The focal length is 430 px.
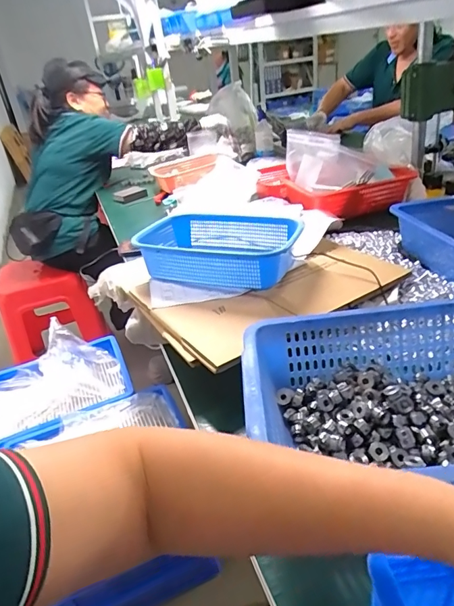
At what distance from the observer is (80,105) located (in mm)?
1505

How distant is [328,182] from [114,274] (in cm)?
58.1

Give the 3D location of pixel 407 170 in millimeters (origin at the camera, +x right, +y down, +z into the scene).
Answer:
(438, -323, 1043)

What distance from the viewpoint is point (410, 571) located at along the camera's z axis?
11.84 inches

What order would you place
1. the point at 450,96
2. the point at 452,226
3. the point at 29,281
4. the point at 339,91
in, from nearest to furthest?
the point at 452,226, the point at 450,96, the point at 29,281, the point at 339,91

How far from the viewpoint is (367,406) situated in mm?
506

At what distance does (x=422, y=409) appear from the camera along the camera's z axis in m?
0.499

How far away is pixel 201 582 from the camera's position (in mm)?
1045

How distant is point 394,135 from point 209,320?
0.768 meters

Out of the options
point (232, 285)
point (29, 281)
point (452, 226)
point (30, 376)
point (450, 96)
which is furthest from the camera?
point (29, 281)

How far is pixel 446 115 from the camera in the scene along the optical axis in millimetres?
1131

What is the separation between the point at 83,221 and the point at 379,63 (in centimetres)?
136.0

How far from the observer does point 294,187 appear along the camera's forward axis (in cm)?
114.2

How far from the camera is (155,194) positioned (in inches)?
57.19

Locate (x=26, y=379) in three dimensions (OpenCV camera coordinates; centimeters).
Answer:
(-57.0, 21.6, 122.0)

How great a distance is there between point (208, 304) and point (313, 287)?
0.182 metres

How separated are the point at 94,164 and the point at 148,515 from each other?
1.432 meters

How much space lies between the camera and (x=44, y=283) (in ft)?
5.478

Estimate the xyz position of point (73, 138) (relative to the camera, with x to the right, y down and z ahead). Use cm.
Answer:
(-53.1, -56.9, 148.2)

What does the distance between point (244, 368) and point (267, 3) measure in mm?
687

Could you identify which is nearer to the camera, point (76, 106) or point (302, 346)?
point (302, 346)

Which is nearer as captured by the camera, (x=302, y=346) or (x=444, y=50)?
(x=302, y=346)
